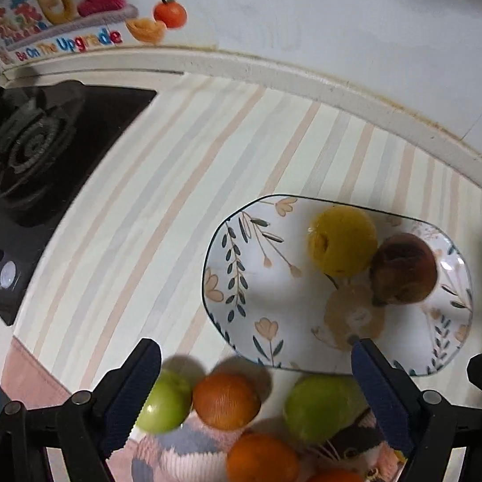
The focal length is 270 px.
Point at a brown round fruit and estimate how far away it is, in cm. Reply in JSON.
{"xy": [226, 401], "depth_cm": 18.7}
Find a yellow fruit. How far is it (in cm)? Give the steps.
Position in the image: (342, 243)
Edge pixels: (323, 212), (361, 270)
Span in the image = √((361 − 323)² + (270 − 212)²) = 69 px
True span ≈ 5.7 cm
Depth = focal length × true span / span in the image = 270 × 5.7 / 69 = 22.3 cm
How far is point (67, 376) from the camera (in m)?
0.234
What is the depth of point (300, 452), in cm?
21.6
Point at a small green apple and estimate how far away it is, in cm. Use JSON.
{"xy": [167, 405], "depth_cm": 18.6}
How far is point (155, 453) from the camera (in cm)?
21.5
